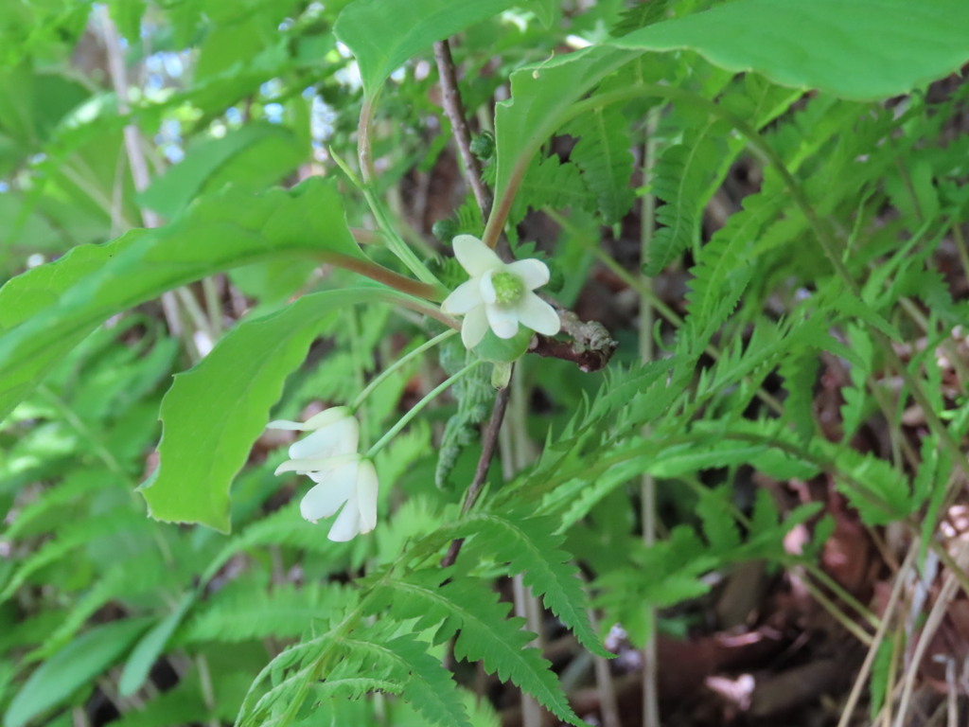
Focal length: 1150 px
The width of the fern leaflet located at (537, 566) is 7 millimetres.
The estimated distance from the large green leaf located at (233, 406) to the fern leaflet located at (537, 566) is 47 millimetres.
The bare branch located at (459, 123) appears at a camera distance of 174 millimetres.
